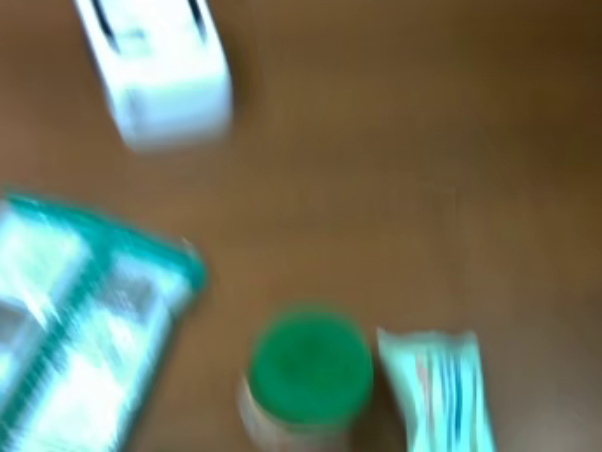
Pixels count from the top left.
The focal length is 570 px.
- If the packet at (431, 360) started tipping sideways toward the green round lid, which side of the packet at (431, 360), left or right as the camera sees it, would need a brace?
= left
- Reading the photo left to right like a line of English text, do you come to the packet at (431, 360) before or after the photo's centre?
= after
